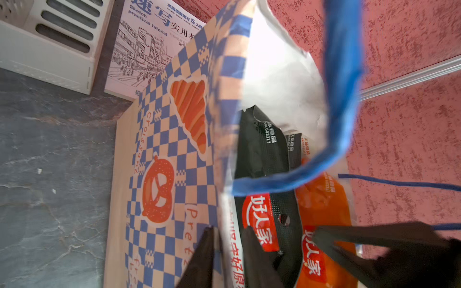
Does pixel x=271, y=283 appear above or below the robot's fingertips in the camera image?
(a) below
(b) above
a

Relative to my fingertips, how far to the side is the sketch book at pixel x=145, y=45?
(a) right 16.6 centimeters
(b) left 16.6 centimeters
b

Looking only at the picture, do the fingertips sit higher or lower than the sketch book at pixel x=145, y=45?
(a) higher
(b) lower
b

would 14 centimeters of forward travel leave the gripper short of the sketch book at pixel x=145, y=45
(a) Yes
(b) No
a

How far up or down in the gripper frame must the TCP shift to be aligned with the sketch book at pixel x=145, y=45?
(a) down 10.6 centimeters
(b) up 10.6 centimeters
b

